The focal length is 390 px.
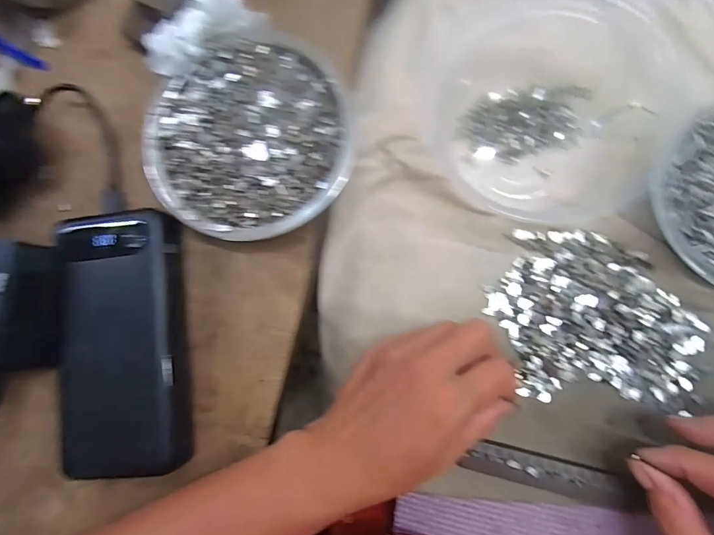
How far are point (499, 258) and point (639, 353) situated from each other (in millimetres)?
98

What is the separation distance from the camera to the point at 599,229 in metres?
0.243

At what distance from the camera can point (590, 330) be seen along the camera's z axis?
0.224 meters

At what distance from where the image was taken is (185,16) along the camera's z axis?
0.234 metres

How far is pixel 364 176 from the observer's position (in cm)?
25.8

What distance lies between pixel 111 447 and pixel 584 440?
0.946 ft

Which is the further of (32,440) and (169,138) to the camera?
(32,440)

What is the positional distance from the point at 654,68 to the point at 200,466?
388 millimetres

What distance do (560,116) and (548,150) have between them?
24 mm

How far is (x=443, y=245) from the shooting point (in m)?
0.254

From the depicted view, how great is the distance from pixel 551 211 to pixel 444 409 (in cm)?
15.4

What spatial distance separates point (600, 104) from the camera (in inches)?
10.11

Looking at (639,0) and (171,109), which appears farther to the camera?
(639,0)

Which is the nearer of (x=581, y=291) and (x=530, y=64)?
(x=581, y=291)

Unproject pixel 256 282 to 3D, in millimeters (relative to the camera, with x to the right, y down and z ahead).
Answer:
(-63, 9, 247)

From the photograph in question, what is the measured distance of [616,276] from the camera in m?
0.228

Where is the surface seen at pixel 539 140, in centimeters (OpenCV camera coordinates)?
(12.3, -8.5, 25.7)

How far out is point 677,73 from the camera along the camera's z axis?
24.8 centimetres

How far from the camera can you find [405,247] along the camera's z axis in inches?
10.14

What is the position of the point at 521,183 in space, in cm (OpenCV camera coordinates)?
(11.0, -5.6, 25.5)

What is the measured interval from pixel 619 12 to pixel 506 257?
0.189 m
